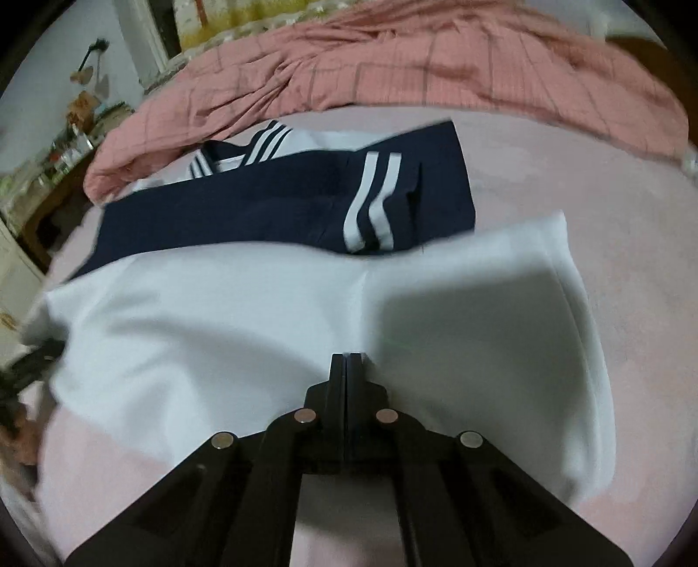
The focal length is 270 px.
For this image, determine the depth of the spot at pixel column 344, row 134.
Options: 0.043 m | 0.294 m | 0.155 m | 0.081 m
0.294 m
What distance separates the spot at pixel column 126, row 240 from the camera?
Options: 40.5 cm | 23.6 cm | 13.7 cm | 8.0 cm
23.6 cm
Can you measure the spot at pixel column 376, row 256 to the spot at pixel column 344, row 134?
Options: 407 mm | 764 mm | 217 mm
217 mm
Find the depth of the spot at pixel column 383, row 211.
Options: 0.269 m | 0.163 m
0.163 m
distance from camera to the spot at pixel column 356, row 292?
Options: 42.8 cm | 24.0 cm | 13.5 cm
13.5 cm
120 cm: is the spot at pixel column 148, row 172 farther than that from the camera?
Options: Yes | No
No
